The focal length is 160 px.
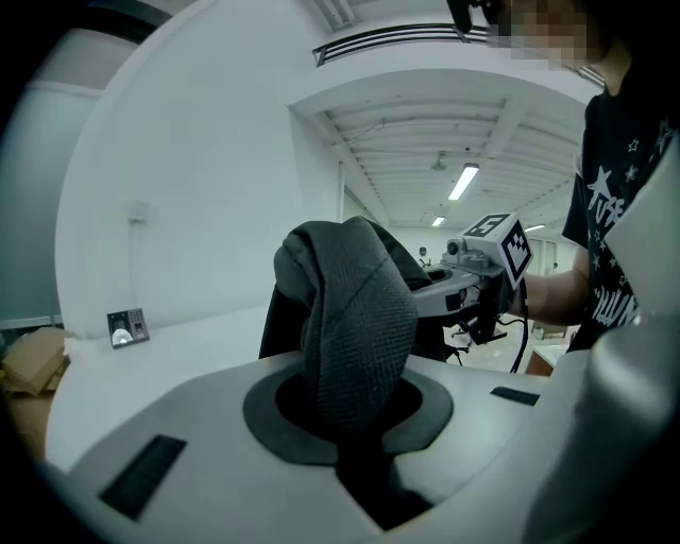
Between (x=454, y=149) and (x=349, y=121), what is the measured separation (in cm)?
143.7

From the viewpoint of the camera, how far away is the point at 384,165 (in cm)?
232.0

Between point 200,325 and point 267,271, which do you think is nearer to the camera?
point 200,325

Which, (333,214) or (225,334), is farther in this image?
(333,214)

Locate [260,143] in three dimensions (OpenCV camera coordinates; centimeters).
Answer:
(-56.9, -89.1, 88.6)

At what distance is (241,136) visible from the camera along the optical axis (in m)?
0.740

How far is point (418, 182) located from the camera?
2.723 metres

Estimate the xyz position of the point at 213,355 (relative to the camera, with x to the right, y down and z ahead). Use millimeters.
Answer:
(-436, 292, 419)

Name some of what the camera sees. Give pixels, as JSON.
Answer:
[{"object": "grey mesh shoulder strap", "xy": [356, 320]}]

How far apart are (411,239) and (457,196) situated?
8.886ft

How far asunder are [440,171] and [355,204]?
5.711 feet

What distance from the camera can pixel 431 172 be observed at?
2294 millimetres

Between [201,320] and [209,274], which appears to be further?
[209,274]

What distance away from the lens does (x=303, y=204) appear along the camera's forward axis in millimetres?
1428

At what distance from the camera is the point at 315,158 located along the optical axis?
149.3 centimetres

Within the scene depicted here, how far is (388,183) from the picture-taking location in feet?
9.661

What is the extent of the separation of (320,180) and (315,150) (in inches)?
13.01

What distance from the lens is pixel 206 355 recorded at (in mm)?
405
